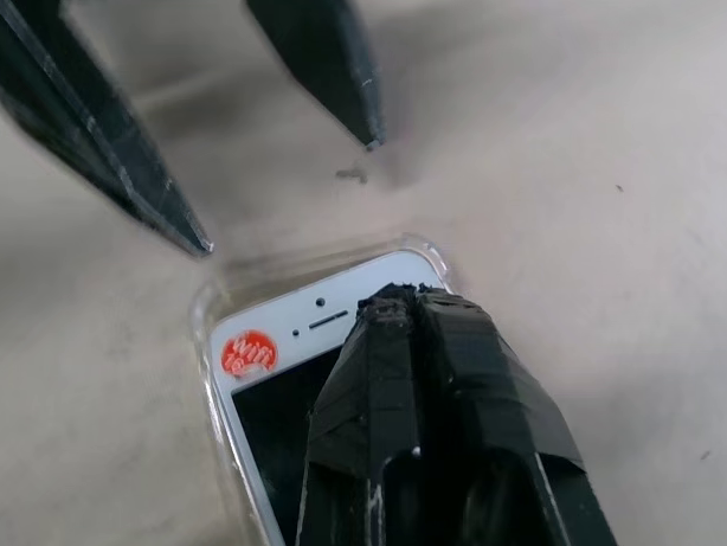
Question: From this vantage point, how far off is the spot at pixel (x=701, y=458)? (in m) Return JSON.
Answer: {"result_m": 0.093}

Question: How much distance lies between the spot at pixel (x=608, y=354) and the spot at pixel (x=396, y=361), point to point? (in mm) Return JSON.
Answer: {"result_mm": 56}

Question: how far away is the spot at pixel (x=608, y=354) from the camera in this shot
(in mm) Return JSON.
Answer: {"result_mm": 99}

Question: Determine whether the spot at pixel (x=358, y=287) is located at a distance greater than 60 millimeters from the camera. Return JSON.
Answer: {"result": true}

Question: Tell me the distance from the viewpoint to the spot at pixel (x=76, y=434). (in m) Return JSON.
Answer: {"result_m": 0.088}

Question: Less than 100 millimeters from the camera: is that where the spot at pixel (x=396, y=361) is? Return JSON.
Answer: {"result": true}

